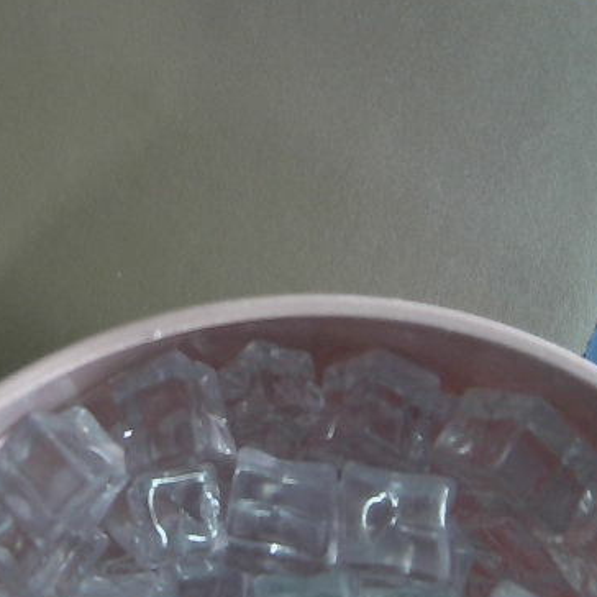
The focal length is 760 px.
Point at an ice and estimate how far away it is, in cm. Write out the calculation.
Position in the image: (284, 499)
Edges: (272, 571), (292, 461)
Size in pixels = √((292 - 272)² + (571 - 461)²) = 112 px
Actual size ≈ 2.5 cm
Distance from the camera = focal length × actual size / size in pixels = 760 × 2.5 / 112 = 17.0 cm
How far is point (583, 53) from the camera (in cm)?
23.0
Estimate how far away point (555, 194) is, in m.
0.230
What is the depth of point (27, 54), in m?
0.221
